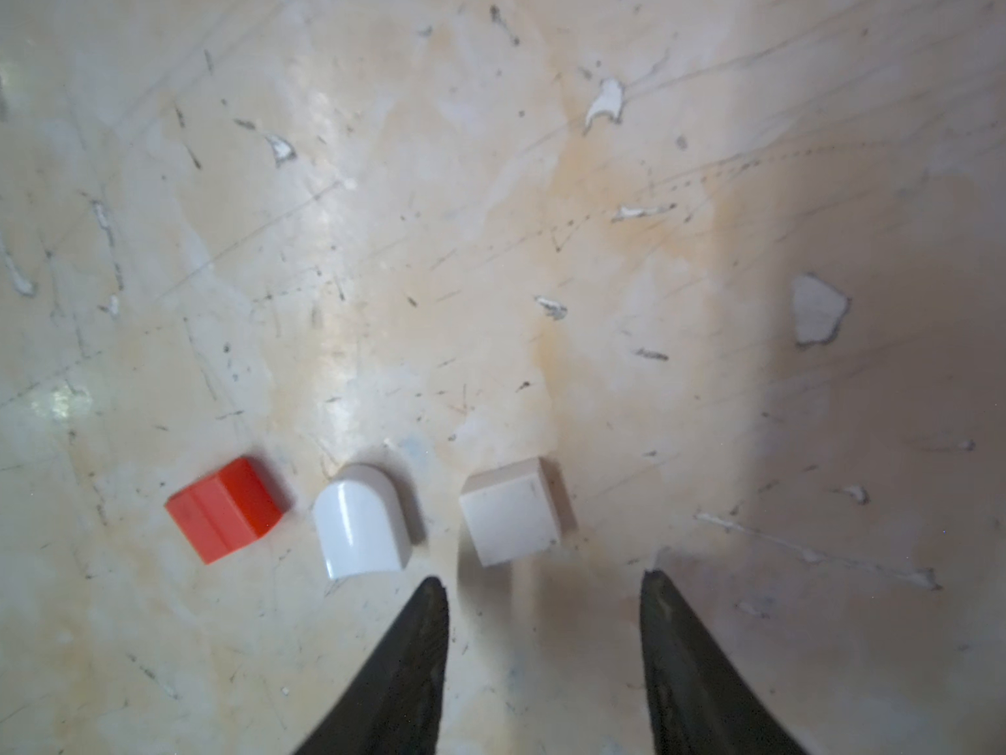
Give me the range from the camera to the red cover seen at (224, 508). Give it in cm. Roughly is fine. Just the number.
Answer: 9
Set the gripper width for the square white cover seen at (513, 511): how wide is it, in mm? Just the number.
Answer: 19
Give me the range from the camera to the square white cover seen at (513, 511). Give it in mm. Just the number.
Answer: 91
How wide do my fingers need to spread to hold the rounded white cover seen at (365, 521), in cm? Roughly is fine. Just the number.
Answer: 2
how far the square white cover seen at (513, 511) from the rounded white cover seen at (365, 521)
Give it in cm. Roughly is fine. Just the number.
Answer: 3
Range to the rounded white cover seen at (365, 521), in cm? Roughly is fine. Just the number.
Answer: 9
